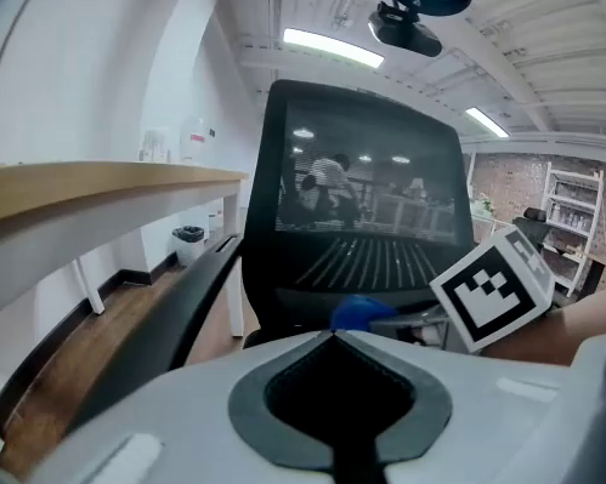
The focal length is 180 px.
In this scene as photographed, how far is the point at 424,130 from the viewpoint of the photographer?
13.57 inches

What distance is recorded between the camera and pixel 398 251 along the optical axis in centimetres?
33.5

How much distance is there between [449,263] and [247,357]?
426 millimetres

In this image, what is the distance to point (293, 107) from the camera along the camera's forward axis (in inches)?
12.50

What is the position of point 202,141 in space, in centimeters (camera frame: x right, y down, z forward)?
(-108.7, -105.5, 172.7)

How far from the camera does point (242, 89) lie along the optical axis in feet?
10.148

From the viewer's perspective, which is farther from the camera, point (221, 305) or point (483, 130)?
point (483, 130)

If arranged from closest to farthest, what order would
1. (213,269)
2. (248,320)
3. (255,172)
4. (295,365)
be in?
(295,365)
(213,269)
(255,172)
(248,320)

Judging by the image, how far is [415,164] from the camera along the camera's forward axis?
0.334 m

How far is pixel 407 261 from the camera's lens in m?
0.336

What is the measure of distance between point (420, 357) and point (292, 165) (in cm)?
31.1

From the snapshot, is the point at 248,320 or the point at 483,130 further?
the point at 483,130

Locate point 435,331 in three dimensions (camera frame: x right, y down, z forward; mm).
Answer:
(114, 80, 126)

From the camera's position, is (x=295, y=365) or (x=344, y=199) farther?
(x=344, y=199)

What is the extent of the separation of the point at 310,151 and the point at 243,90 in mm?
4338

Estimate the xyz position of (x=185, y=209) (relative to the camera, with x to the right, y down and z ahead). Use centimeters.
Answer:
(-21.7, -6.0, 31.4)

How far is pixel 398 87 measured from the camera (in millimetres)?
2724

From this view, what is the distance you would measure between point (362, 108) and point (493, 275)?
1.339 ft

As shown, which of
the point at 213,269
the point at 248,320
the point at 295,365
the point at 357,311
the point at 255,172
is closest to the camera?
the point at 295,365

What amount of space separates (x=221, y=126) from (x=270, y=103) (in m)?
3.177

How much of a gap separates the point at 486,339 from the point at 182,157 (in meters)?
2.203

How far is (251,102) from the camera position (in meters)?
3.900

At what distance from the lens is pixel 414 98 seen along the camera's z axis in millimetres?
2820
